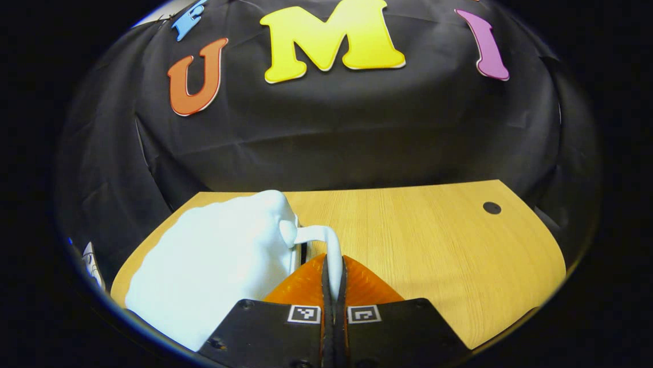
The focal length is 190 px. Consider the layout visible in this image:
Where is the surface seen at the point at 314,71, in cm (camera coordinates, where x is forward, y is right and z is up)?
(34.9, -3.2, 29.2)

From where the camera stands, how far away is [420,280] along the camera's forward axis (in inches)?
8.49

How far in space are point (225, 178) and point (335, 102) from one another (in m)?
0.444

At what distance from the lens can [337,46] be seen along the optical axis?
0.304m

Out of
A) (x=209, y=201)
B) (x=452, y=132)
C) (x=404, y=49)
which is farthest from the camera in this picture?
(x=209, y=201)

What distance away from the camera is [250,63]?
1.161 ft

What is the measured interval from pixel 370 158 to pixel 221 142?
1.457ft

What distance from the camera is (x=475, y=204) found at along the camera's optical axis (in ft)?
1.098

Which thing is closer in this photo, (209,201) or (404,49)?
(404,49)

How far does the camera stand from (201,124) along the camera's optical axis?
1.531 ft

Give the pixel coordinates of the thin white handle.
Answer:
(321, 236)

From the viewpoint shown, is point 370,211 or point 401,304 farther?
point 370,211

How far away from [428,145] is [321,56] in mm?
358

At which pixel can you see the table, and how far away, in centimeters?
[429,246], 27.3 centimeters

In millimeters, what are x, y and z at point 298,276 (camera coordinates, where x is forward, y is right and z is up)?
(109, -20, -70)

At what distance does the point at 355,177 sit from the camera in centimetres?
48.3

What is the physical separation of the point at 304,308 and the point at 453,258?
291 millimetres

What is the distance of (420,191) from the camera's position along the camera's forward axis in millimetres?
428

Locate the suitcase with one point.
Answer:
(217, 263)

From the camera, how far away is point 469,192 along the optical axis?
38.0cm
